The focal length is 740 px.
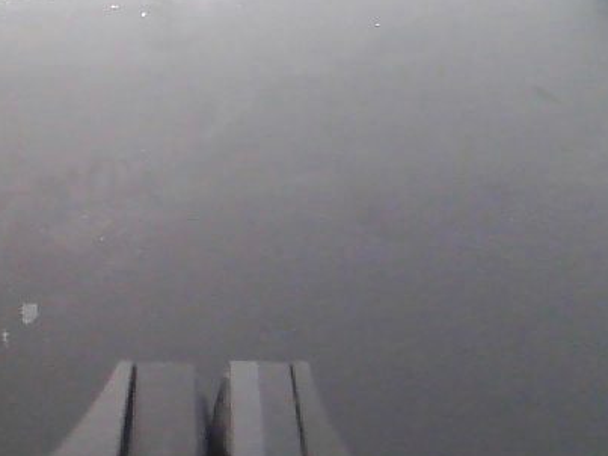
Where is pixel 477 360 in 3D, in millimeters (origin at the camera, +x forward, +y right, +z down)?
(319, 71, 54)

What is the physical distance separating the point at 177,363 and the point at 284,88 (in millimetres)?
291

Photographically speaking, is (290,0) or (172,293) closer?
(172,293)

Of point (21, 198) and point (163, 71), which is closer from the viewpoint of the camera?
point (21, 198)

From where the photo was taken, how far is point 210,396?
0.32 meters

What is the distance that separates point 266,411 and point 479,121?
428mm

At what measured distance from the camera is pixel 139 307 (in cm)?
34.6

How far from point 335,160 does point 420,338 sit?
0.16 meters

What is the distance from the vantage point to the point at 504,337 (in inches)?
12.99

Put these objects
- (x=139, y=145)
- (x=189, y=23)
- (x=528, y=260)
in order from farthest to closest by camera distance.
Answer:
1. (x=189, y=23)
2. (x=139, y=145)
3. (x=528, y=260)

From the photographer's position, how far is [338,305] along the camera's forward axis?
0.35 meters

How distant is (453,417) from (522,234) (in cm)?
13.5

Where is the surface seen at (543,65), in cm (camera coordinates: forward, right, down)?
(57.4, 17.4, -11.9)

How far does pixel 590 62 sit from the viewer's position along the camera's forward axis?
0.58 m

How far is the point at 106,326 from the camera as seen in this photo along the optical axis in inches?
13.15

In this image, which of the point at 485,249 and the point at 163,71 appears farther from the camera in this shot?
the point at 163,71

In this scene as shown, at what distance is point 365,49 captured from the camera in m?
0.61

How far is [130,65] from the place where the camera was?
0.60 meters

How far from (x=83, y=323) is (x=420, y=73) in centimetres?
33.9

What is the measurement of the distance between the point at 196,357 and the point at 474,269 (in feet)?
0.47

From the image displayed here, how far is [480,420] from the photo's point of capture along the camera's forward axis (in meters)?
0.29

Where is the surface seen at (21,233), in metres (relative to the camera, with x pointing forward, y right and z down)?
(0.398, -0.156, 0.003)

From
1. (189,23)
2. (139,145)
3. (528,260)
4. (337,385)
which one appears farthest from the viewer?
(189,23)
